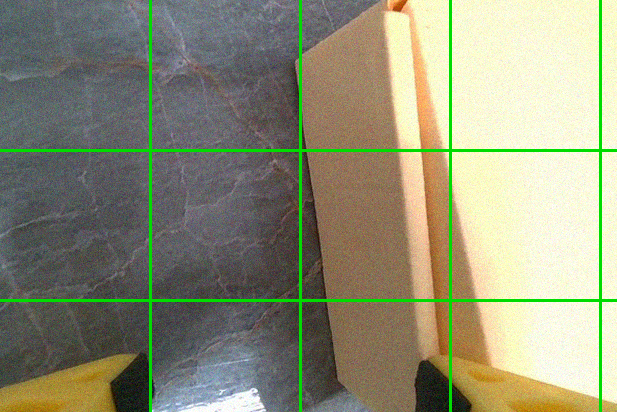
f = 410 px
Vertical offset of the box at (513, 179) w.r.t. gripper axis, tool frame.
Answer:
up by 1.6 inches
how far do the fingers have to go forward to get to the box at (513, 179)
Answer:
0.7 inches
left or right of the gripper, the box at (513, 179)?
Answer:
right
